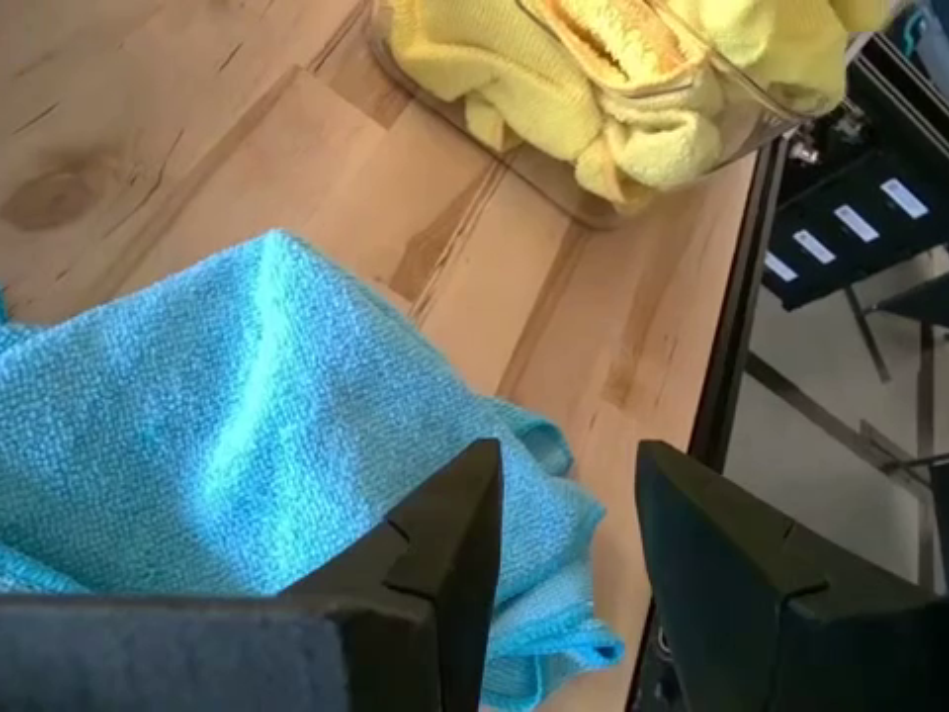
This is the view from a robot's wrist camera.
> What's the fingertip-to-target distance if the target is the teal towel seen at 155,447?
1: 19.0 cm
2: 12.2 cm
2
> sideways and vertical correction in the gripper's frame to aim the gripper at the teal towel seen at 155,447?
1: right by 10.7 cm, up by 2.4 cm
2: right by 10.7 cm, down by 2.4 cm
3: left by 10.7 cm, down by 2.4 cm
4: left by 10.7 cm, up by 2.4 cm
3
